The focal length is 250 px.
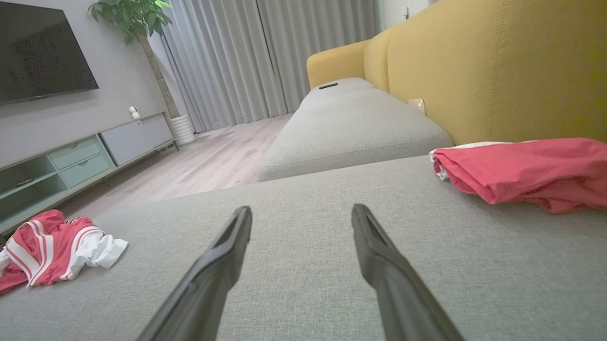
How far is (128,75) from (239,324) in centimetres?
379.4

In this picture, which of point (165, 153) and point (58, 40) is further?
point (165, 153)

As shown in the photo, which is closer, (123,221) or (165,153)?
(123,221)

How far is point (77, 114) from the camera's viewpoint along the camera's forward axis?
7.744 ft

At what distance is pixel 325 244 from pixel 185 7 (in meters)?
4.423

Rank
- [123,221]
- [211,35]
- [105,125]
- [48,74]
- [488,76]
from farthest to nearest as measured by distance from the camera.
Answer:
1. [211,35]
2. [105,125]
3. [48,74]
4. [488,76]
5. [123,221]

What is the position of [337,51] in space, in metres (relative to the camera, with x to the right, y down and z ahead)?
(0.364, -1.281, 2.799)

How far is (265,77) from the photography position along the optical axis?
3.820m

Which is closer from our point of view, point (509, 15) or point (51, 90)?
point (509, 15)

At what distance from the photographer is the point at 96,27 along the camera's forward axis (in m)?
2.731

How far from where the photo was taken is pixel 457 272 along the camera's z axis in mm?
204

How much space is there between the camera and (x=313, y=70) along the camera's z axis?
9.445 feet

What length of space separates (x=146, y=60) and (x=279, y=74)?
1.814 m

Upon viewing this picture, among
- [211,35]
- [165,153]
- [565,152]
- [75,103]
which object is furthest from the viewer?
[211,35]

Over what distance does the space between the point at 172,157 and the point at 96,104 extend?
908 mm

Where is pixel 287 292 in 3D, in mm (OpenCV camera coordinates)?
(-15, 113, 221)

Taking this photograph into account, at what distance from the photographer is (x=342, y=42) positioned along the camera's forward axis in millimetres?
3541

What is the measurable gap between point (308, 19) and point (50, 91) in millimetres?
2962

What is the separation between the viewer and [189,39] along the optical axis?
375.4 cm

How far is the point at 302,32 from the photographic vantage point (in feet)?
11.654

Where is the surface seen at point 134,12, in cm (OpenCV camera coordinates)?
(-191.8, -180.2, 286.9)

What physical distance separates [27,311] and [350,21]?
3932 mm

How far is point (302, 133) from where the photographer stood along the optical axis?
852 mm
